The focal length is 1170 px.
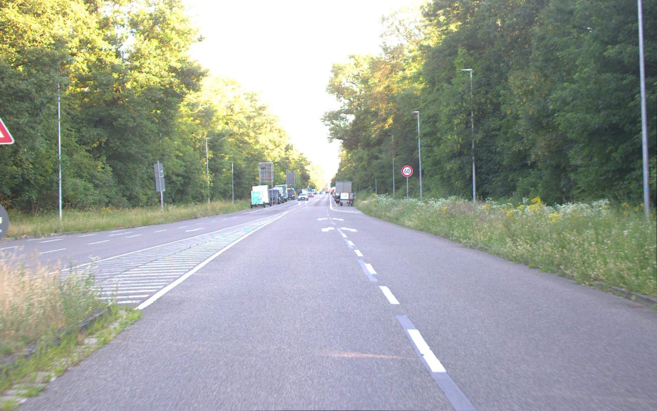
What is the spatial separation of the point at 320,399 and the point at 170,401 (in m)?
1.11

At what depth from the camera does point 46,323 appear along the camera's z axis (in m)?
11.3

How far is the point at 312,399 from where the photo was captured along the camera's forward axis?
8.69m

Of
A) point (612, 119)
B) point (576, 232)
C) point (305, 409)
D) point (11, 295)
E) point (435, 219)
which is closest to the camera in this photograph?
point (305, 409)

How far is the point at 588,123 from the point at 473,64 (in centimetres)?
3562

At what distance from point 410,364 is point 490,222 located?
23.0 m

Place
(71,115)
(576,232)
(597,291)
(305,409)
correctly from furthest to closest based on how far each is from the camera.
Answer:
(71,115), (576,232), (597,291), (305,409)

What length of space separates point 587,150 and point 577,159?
6.31 meters

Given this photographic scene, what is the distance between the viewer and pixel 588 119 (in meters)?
36.5

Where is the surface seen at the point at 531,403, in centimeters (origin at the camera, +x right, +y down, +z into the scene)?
(150, 147, 856)

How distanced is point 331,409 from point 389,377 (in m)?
1.52

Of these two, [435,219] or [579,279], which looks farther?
[435,219]

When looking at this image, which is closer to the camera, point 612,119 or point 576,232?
point 576,232

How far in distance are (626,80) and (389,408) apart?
96.5ft

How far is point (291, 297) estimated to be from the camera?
659 inches

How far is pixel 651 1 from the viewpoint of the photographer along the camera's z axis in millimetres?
33961

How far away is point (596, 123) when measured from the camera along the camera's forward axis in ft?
120

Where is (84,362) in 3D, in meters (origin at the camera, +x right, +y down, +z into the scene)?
(-2.16, 1.43, 10.45)

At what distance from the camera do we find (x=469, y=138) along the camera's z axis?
68082 mm

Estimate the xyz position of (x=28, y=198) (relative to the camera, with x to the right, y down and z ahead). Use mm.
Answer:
(-17406, -190, 68592)

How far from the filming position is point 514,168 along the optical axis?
65088 millimetres

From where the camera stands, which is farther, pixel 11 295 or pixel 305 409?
pixel 11 295

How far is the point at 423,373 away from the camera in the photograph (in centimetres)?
996
